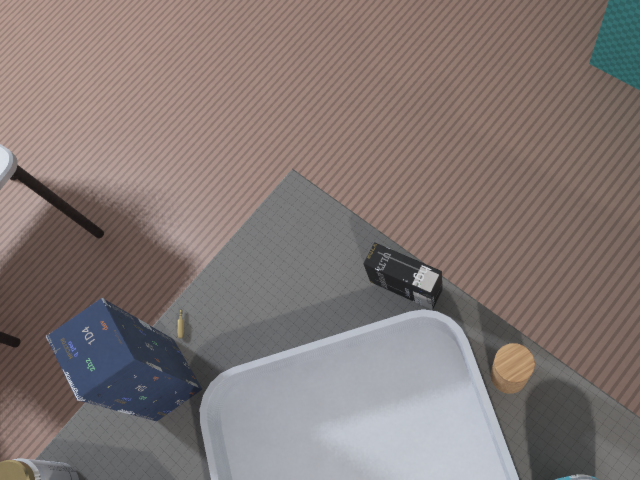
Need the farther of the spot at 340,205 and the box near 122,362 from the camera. The spot at 340,205.
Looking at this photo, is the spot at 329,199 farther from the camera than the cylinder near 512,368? Yes.
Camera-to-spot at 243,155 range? 78.7 in.
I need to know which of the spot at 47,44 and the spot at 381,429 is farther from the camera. The spot at 47,44.
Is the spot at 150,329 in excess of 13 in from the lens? Yes.
